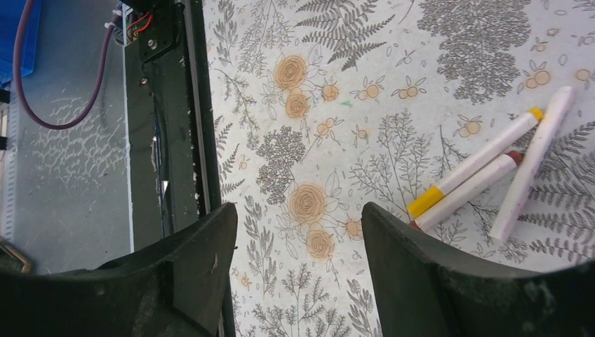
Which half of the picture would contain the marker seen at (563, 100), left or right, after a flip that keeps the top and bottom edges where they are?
left
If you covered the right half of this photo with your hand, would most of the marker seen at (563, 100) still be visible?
no
